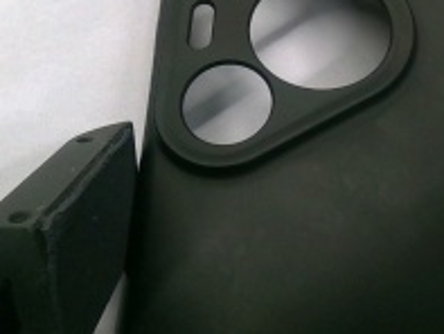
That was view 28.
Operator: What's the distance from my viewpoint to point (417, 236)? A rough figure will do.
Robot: 8 centimeters
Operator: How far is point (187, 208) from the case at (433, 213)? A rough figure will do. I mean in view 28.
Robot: 4 centimeters
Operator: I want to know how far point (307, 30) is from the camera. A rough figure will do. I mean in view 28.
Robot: 11 centimeters
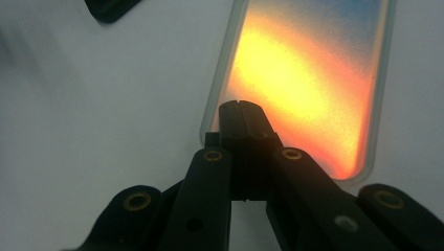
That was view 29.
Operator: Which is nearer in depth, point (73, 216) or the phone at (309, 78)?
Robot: the phone at (309, 78)
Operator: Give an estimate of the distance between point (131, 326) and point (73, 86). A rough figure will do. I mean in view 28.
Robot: 6 centimeters
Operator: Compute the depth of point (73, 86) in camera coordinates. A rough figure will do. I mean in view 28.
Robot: 12 centimeters
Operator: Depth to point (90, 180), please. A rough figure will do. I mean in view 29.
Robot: 13 centimeters
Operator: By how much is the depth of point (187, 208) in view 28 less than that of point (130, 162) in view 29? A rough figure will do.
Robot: 4 centimeters
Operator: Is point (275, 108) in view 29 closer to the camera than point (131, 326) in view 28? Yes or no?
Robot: no
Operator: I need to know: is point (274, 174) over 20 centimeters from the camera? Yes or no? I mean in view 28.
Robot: no
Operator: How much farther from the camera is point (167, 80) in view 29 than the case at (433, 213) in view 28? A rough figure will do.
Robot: 5 centimeters
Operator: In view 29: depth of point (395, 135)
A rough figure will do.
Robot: 9 centimeters
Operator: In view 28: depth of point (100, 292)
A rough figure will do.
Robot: 8 centimeters
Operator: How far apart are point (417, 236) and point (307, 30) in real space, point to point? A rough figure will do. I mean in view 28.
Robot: 5 centimeters
